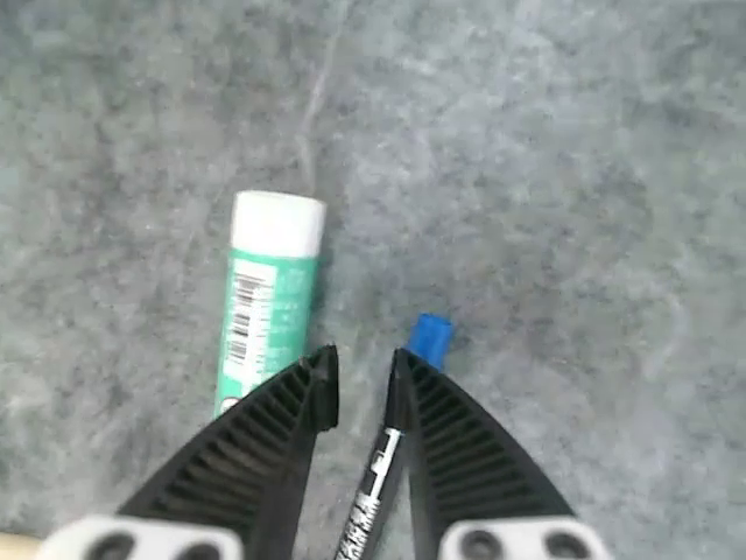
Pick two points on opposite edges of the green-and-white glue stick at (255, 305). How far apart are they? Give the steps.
Real size ≈ 2.0 cm
Endpoints: (226, 303), (310, 311)
Size in pixels = √((310 − 226)² + (311 − 303)²) = 84 px
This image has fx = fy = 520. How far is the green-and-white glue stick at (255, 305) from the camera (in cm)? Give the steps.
Distance = focal length × real size / size in pixels = 520 × 2.0 / 84 = 12.4 cm
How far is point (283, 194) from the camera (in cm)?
13.4
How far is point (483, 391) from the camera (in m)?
0.14
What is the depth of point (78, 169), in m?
0.14
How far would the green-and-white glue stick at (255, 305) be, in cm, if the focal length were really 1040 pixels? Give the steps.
Distance = focal length × real size / size in pixels = 1040 × 2.0 / 84 = 24.8 cm
